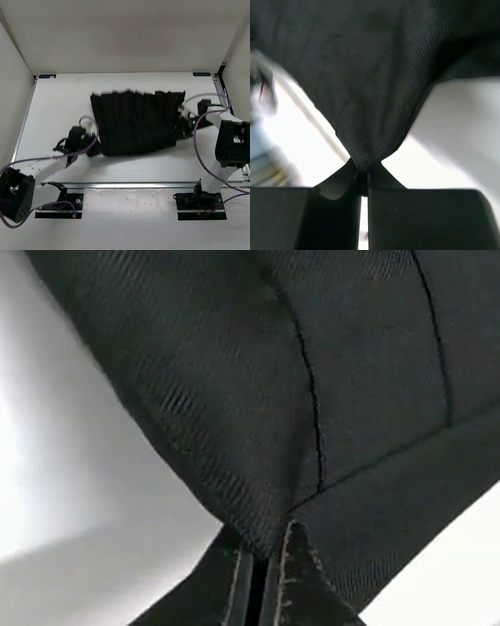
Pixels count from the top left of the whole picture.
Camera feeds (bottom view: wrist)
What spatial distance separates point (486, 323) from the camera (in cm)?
22.6

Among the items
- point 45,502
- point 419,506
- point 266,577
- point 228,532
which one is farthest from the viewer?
point 419,506

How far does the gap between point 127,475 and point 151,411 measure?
0.030 metres

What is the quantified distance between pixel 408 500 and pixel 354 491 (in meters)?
0.024

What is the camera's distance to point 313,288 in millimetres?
188

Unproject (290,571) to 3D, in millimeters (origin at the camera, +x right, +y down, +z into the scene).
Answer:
(7, 21, 110)

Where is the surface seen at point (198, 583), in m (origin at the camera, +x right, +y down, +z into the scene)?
(-0.008, 0.022, 0.105)

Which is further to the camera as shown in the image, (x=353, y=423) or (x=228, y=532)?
(x=353, y=423)

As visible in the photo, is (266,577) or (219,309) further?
(219,309)

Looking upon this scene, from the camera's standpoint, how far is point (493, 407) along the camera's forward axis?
232 millimetres

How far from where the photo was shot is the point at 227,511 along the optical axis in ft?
0.476

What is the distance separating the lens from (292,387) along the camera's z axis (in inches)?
7.11

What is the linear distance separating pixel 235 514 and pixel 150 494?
0.044m

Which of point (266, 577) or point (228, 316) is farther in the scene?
point (228, 316)

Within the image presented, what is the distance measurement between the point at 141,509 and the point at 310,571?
3.16 inches

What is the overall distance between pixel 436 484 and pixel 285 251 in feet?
0.288

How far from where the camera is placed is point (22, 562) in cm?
16.4

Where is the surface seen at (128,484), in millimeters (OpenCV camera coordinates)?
(-30, 12, 177)

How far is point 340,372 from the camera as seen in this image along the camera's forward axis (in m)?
0.193

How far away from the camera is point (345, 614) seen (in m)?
0.091

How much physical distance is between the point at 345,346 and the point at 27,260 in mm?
87

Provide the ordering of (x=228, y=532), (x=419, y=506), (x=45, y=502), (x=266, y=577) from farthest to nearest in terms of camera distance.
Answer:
(x=419, y=506)
(x=45, y=502)
(x=228, y=532)
(x=266, y=577)

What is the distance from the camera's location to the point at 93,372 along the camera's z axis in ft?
0.536
